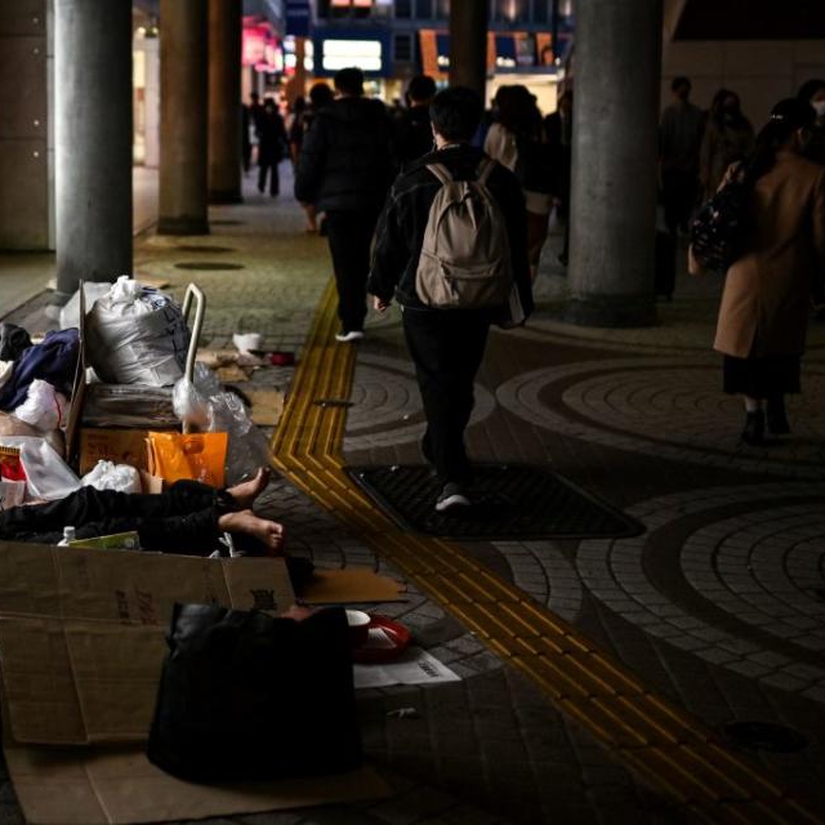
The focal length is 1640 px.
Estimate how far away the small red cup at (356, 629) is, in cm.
505.9
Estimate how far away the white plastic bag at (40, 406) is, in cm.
689.8
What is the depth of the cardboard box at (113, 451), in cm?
678.9
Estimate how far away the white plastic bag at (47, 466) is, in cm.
643.8
